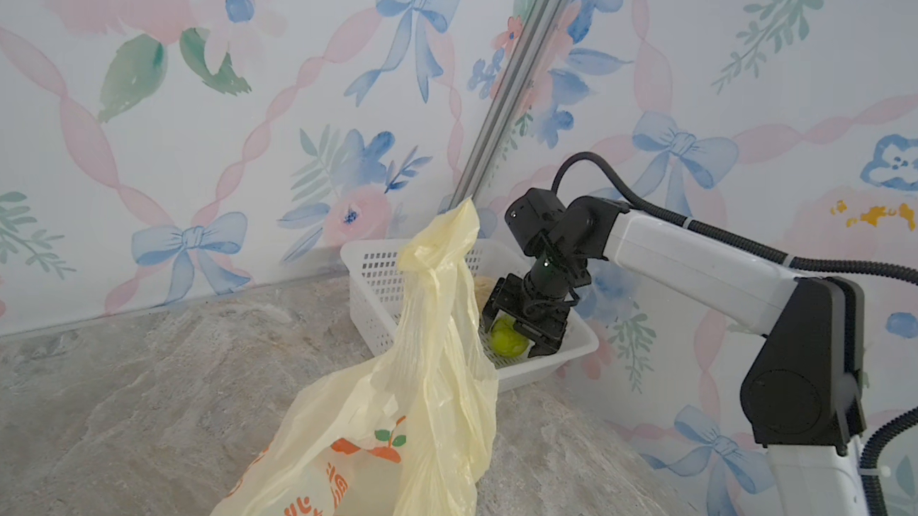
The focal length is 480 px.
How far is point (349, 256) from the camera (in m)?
0.659
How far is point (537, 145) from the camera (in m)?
0.821
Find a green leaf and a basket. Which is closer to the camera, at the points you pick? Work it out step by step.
Green leaf: at (134, 76), depth: about 46.0 cm
Basket: at (370, 256), depth: about 69.9 cm
Compare the depths: 46.0 < 69.9
Closer: green leaf
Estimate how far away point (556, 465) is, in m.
0.650
